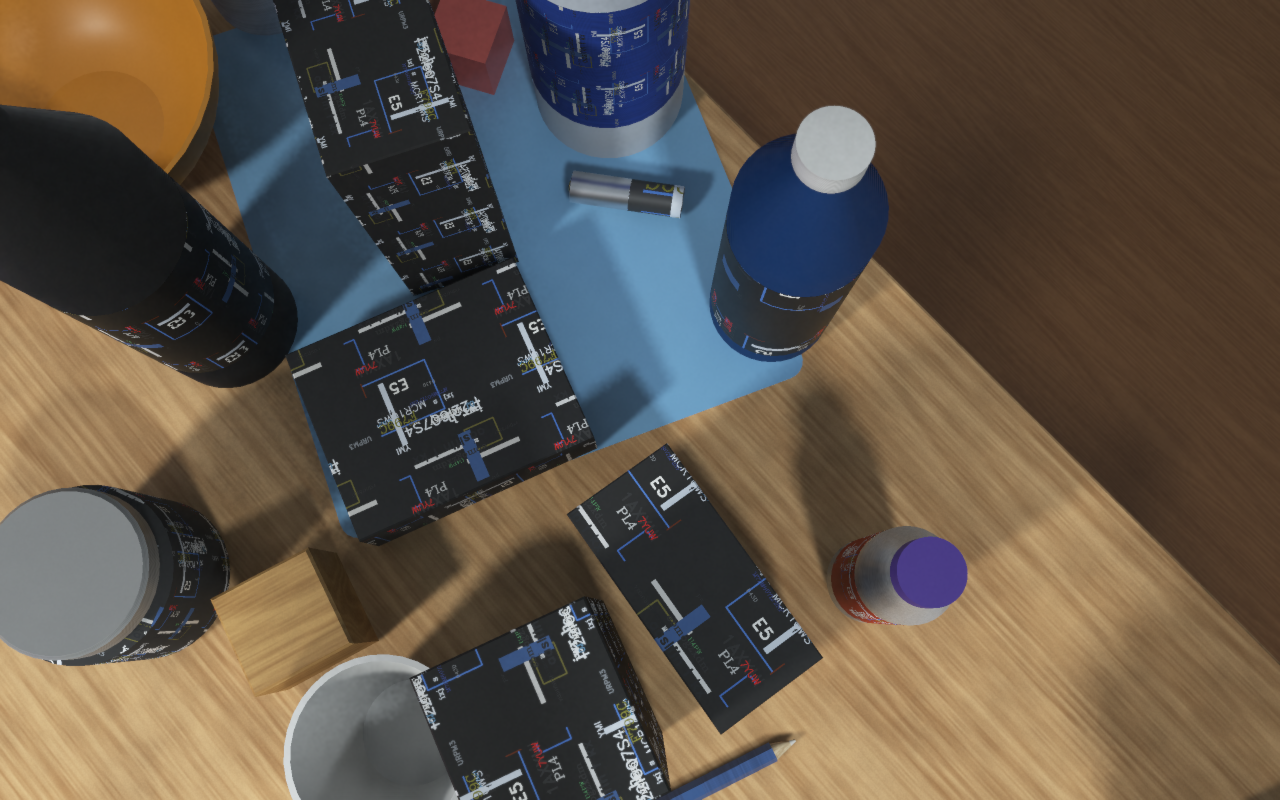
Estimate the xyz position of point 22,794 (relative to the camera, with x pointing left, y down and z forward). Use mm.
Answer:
(325, 208, 557)

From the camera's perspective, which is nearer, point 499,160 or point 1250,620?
point 499,160

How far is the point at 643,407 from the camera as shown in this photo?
59.6cm

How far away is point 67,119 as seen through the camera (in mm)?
405

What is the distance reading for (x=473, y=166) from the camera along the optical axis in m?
0.48

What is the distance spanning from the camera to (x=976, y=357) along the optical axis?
126.6 centimetres

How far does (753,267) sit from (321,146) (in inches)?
7.50

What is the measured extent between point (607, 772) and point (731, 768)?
7.46 inches

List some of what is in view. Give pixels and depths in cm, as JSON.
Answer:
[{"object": "box", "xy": [546, 714], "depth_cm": 38.3}, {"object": "battery", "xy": [626, 194], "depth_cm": 60.2}]

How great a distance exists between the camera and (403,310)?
563 millimetres

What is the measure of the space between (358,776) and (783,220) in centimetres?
34.7

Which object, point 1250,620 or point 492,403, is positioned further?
point 1250,620

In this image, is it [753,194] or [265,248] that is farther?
[265,248]

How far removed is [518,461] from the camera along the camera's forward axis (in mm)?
547

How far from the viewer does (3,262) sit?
404 millimetres

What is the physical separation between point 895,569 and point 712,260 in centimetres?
23.2

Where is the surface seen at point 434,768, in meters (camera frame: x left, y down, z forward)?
(0.108, 0.193, 0.555)

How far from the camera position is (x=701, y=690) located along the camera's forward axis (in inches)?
19.36
